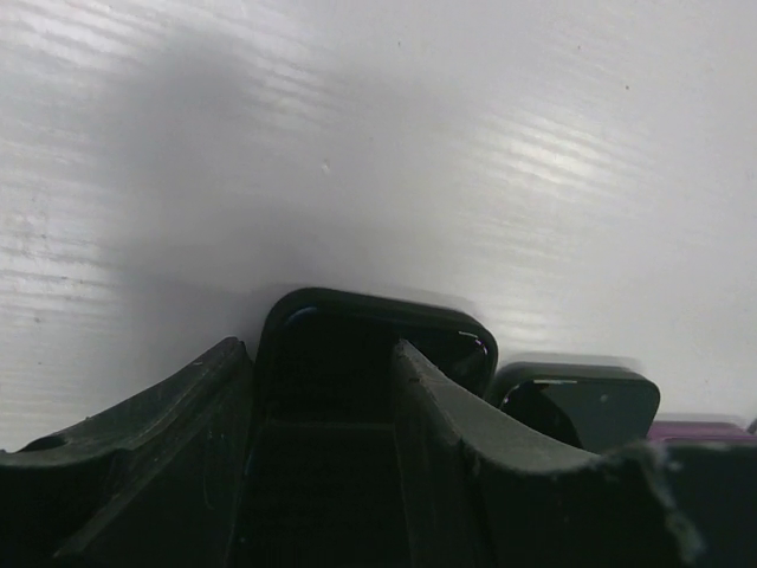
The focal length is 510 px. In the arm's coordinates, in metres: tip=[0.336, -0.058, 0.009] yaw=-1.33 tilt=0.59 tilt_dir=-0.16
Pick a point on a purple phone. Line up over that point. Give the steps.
Purple phone: at (666, 431)
Spot straight below the gripper: (316, 346)
Error right in the picture ≈ 0.142 m
Error up in the picture ≈ -0.056 m
Picture right, in the arm's axes = (cos(yaw), sin(yaw)) = (cos(-1.33), sin(-1.33)) = (0.238, -0.971)
Picture up, in the arm's axes = (-sin(yaw), cos(yaw)) = (0.971, 0.238)
Move = error right × picture right + error up × picture up = 0.142 × (0.238, -0.971) + (-0.056) × (0.971, 0.238) = (-0.021, -0.151) m
New position = tip + move = (0.336, -0.058) + (-0.021, -0.151) = (0.315, -0.209) m
Distance to move = √((-0.021)² + (-0.151)²) = 0.152 m
Lined up before moving (within 0.02 m)? 0.152 ≥ 0.02, so no
